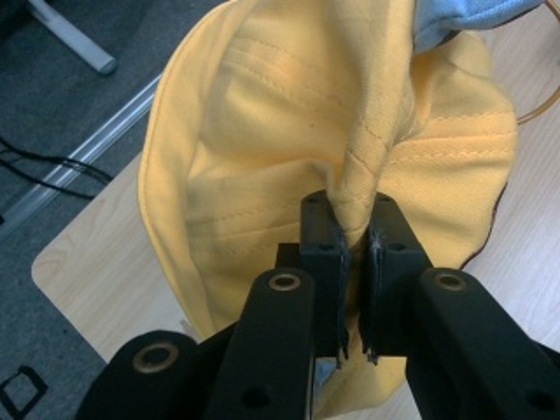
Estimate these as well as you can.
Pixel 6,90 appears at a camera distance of 1405 millimeters.
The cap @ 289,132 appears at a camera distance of 138 millimeters.
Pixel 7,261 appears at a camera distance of 1171 millimeters.
